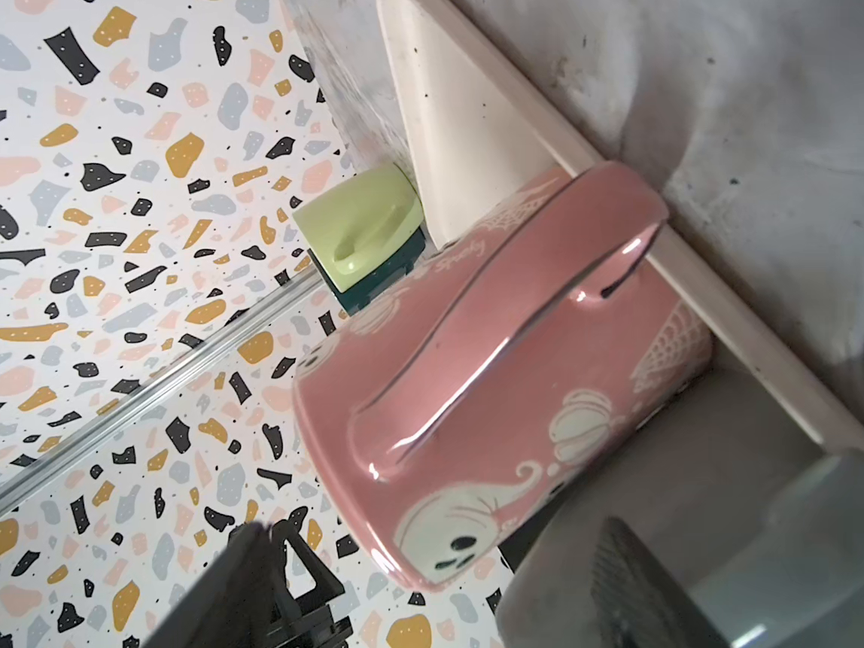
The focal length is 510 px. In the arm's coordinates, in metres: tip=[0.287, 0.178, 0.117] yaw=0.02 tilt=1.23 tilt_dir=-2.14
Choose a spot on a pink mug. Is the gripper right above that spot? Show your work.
Pink mug: at (541, 363)
Where the gripper would land: (830, 244)
Error right in the image ≈ -0.010 m
Error up in the image ≈ -0.040 m
Image right, in the arm's axes = (cos(yaw), sin(yaw)) = (cos(0.02), sin(0.02)) = (1.000, 0.020)
Image up, in the arm's axes = (-sin(yaw), cos(yaw)) = (-0.020, 1.000)
Move = error right × image right + error up × image up = -0.010 × (1.000, 0.020) + (-0.040) × (-0.020, 1.000) = (-0.009, -0.040) m
New position = tip + move = (0.287, 0.178) + (-0.009, -0.040) = (0.278, 0.138) m
Length of the move = √((-0.009)² + (-0.040)²) = 0.041 m
Lined up (within 0.02 m)? 0.041 ≥ 0.02, so no
